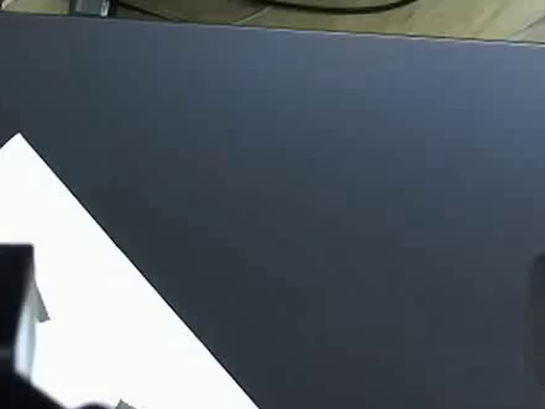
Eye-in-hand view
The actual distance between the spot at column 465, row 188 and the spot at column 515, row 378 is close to 4.7in.
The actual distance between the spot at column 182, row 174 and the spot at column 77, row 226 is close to 3.1in.
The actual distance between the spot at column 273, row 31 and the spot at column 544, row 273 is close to 16.8in.
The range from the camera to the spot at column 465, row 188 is 22.7in.
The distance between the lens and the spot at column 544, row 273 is 6.6in.
